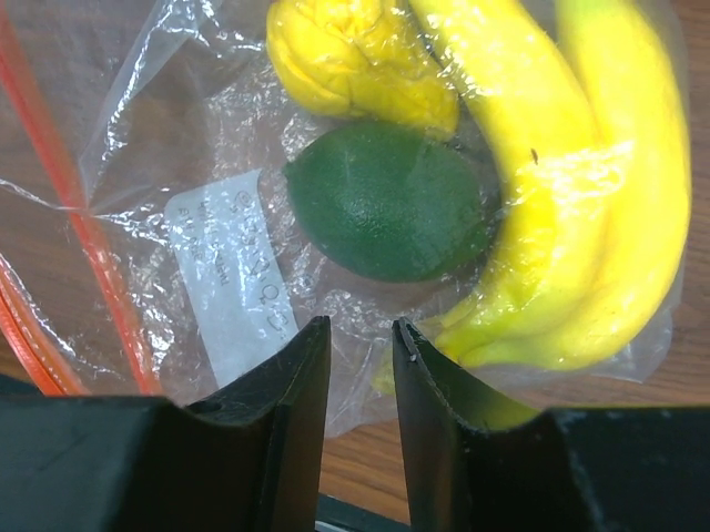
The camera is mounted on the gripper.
To put the fruit at (385, 200) on the opposite side of the orange strip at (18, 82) in the camera's view, should it be moved left or right?
Answer:
left
If fog creeps into the image from the bottom edge, which of the orange strip or the fruit at (385, 200) is swallowed first?
Answer:
the fruit
A caption banner slides in from one edge of the photo. From which edge, top or bottom, must it come to cover the fruit at (385, 200) before the orange strip?
Answer:
bottom
Would pushing the fruit at (385, 200) to the right, as seen from the camera, move it toward the orange strip?
Answer:
no
To get the orange strip sharp after focusing on the fruit at (385, 200), would the focus have to move farther out?
Answer:
yes
